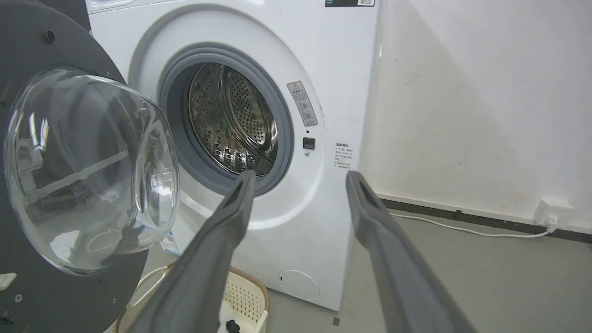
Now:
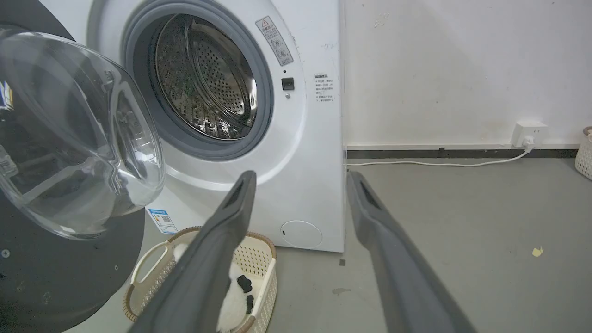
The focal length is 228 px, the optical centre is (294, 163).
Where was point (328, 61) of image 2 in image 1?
[351, 133]
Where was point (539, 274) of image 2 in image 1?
out of view
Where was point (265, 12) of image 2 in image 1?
[298, 77]
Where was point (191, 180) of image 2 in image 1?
[201, 209]
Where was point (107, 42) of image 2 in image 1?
[148, 74]
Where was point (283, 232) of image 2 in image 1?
[280, 278]
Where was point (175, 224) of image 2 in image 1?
[177, 245]
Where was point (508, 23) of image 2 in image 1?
[544, 100]
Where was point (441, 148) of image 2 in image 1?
[458, 210]
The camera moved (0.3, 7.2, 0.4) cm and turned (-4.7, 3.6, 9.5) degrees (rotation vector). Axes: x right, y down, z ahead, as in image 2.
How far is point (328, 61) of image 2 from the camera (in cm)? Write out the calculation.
Same point in image 1: (351, 133)
Lens distortion: small
Without the rotation = (351, 133) rotated by (4.7, -3.6, -9.5) degrees = (330, 106)
Shift in y = 106 − 61 = 45 px
Pixels from centre = 106 − 163 = -57 px
Depth = (focal length × move down − pixels from centre × move ahead) / shift = (228 × 7.2 − (-57) × 0.4) / 45 = (1641.6 − (-22.8)) / 45 = 1664.4 / 45 = 37.0 cm
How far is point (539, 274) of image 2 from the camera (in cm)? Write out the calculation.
Same point in image 1: out of view, so can't triangulate
Estimated depth ≈ 52.0 cm
